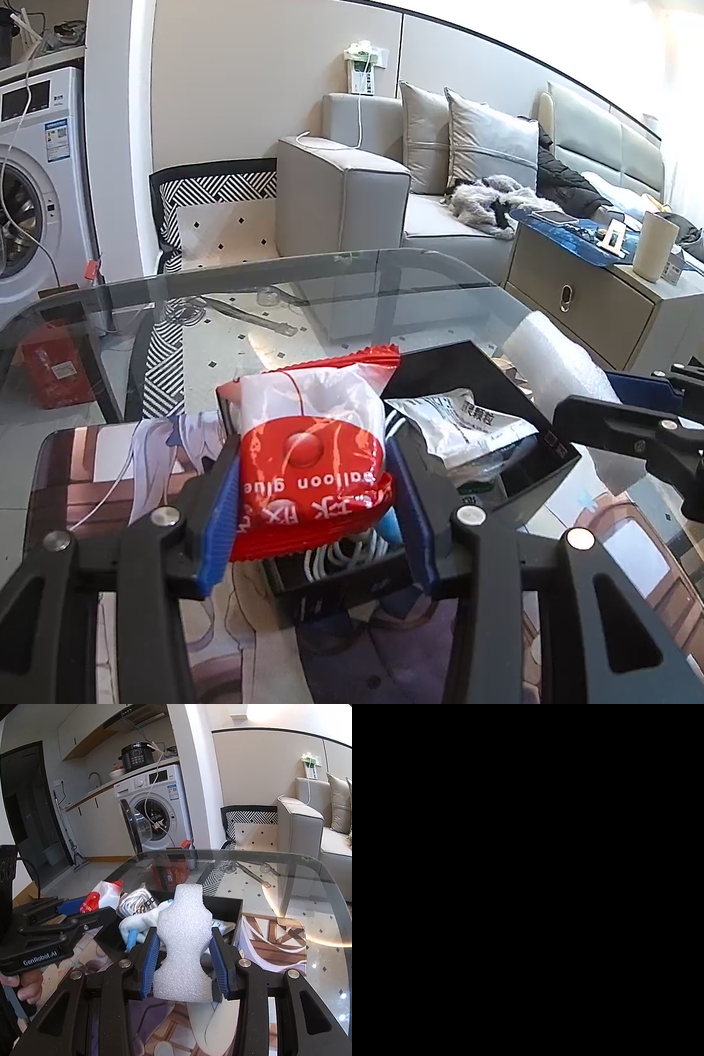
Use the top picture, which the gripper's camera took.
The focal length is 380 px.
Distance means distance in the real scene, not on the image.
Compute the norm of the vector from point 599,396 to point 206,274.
47.3 cm.
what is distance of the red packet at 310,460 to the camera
10.4 cm.
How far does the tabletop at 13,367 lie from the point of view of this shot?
27.9 cm.
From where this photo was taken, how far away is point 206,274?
48.0 cm.
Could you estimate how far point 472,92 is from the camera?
149.0 cm.
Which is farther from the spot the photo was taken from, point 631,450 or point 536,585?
Point 631,450.
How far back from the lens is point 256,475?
10.0 cm.
